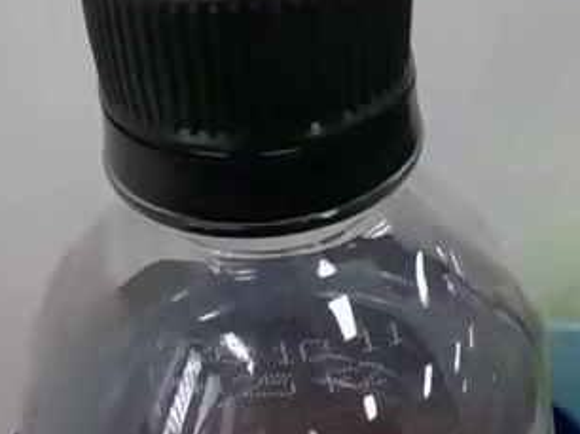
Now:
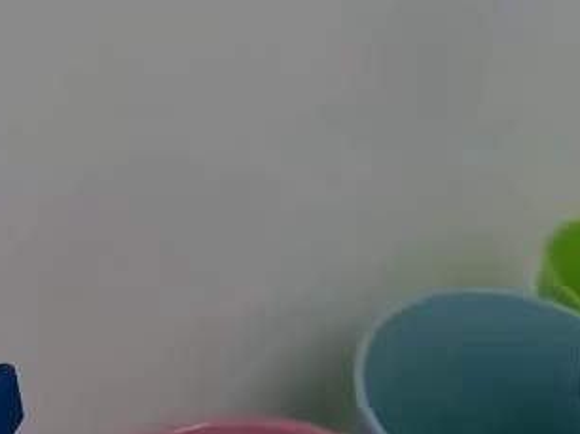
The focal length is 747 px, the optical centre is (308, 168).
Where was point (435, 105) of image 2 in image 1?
[543, 105]
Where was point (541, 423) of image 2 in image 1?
out of view
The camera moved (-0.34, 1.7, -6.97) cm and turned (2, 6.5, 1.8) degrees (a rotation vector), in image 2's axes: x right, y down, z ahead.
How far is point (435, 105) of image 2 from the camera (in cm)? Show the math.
In image 1: (543, 105)
Lens distortion: small
Corrected for the turn = (543, 105) rotated by (-2, -6.5, -1.8) degrees = (451, 127)
Parallax in y = 127 − 105 = 22 px
Pixels from centre = 127 − 168 = -41 px
Depth = (focal length × move down − pixels from centre × move ahead) ÷ parallax = (747 × 1.7 − (-41) × (-6.97)) ÷ 22 = (1269.9 − 285.77) ÷ 22 = 984.13 ÷ 22 = 44.7 cm
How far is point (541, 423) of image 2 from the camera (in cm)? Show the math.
In image 1: out of view, so can't triangulate
Estimated depth ≈ 45.1 cm
